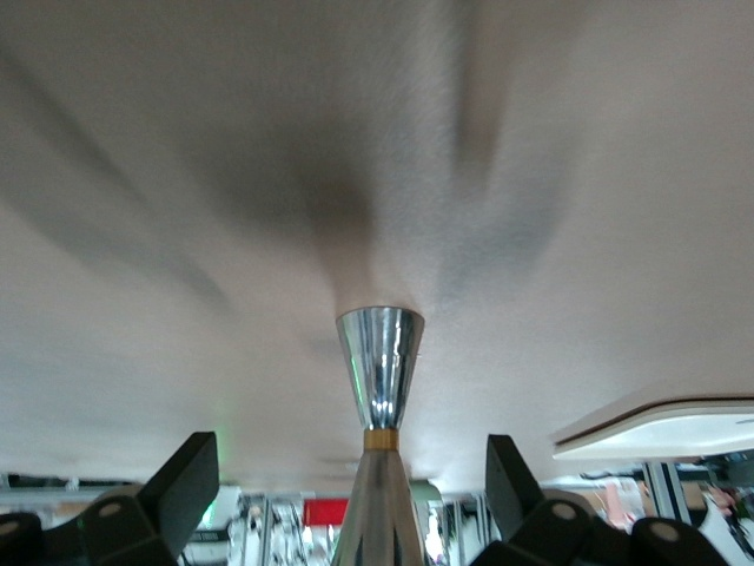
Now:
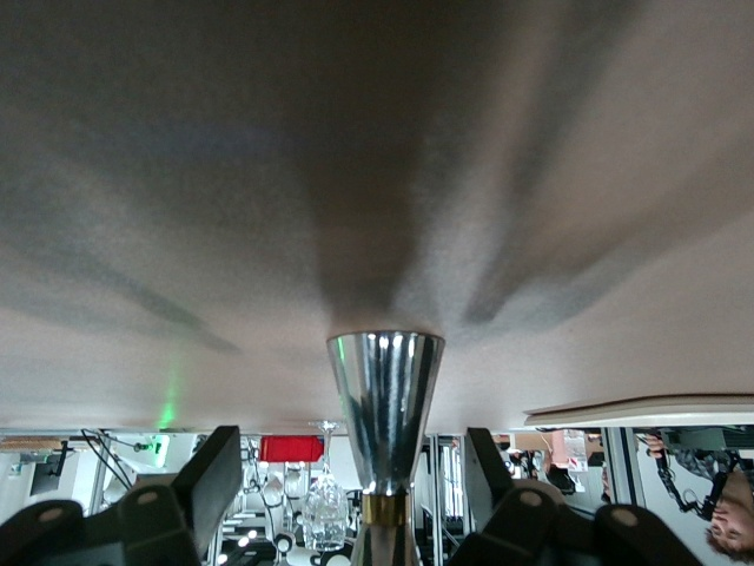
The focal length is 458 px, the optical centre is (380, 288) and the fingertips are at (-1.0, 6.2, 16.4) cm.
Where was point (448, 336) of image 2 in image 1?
[426, 314]
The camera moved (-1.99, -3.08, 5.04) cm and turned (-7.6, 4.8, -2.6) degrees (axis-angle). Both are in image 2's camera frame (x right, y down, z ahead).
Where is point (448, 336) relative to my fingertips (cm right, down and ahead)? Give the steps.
In image 1: (426, 314)
Lens distortion: small
With the camera's turn undone = (426, 314) rotated by (7.6, -4.8, 2.6) degrees = (388, 254)
Shift in y = 254 - 336 = -82 px
Pixels from centre = 254 - 288 = -34 px
Depth = (focal length × move down - pixels from centre × move ahead) / shift = (458 × (-3.08) - (-34) × 5.04) / (-82) = (-1410.64 - (-171.36)) / (-82) = -1239.28 / (-82) = 15.1 cm
Right of the camera = (x - centre x) × depth / focal length = (448 - 380) × 15.1 / 458 = 2.2 cm
Down from the camera = (y - centre y) × depth / focal length = (336 - 288) × 15.1 / 458 = 1.6 cm
From the fingertips = (right, down, depth) - fingertips = (2.2, 1.6, 15.1) - (-1.0, 6.2, 16.4) = (3.2, -4.6, -1.3) cm
Would the fingertips close on that exact spot? no
